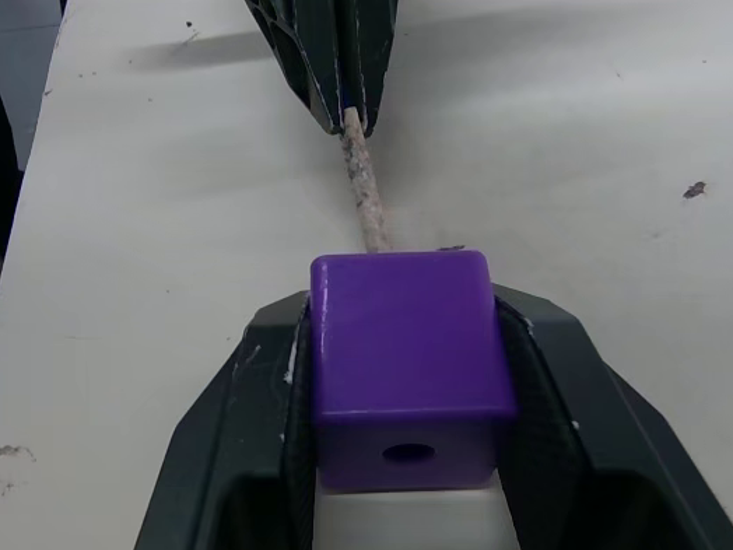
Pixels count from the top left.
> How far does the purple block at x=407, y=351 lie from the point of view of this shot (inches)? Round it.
3 inches
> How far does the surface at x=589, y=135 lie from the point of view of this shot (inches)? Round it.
6 inches
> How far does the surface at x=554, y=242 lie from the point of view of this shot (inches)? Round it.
5 inches
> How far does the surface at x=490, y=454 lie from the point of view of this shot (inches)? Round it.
3 inches
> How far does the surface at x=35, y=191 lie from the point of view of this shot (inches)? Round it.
5 inches
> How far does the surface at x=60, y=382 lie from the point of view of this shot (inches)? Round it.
4 inches
